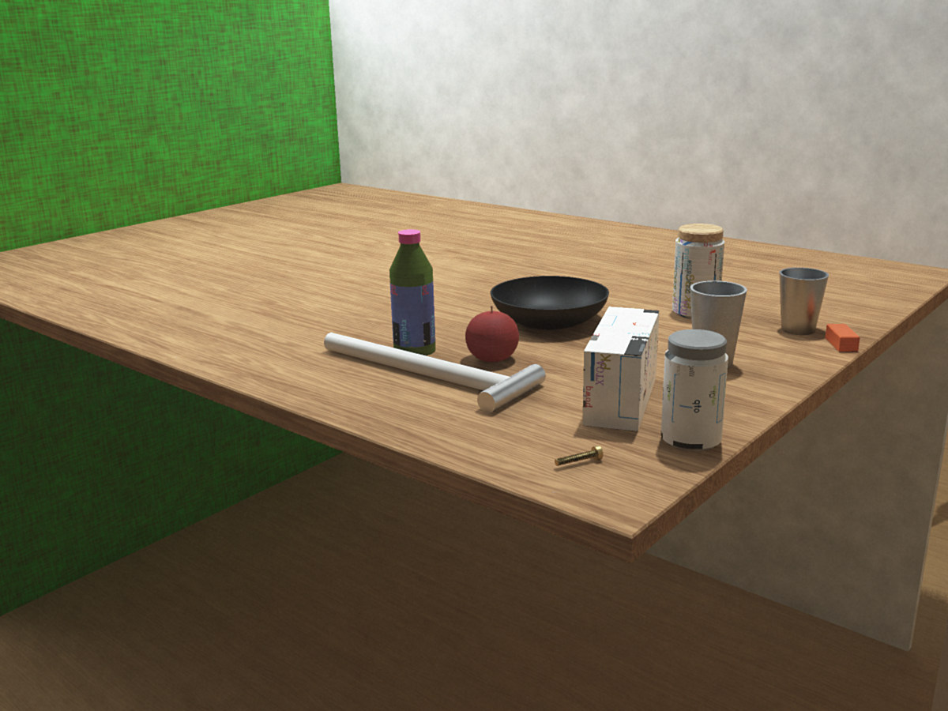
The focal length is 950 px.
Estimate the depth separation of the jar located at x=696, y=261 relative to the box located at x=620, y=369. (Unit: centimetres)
Relative to the camera, the jar located at x=696, y=261 is deeper than the box located at x=620, y=369 by 36 cm.
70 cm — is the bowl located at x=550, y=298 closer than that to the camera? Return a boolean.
False
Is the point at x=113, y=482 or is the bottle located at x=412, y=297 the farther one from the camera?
Between the point at x=113, y=482 and the bottle located at x=412, y=297, the object deeper in the scene is the point at x=113, y=482.
